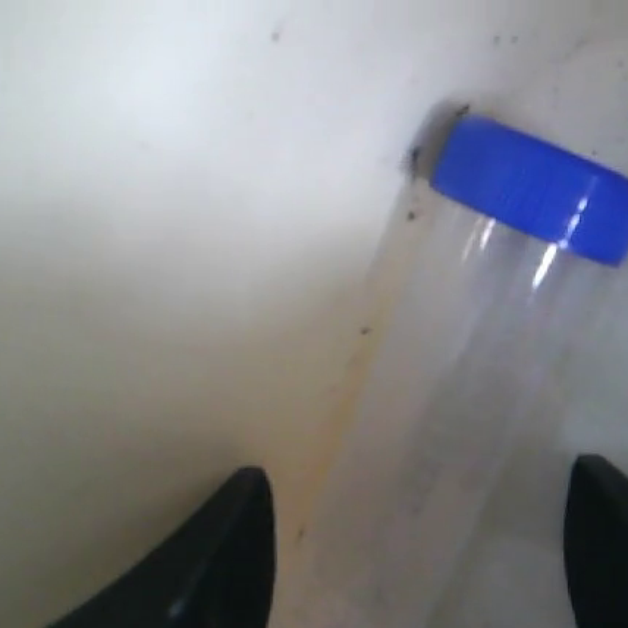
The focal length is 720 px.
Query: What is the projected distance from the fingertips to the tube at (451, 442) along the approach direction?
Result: 0.015 metres.
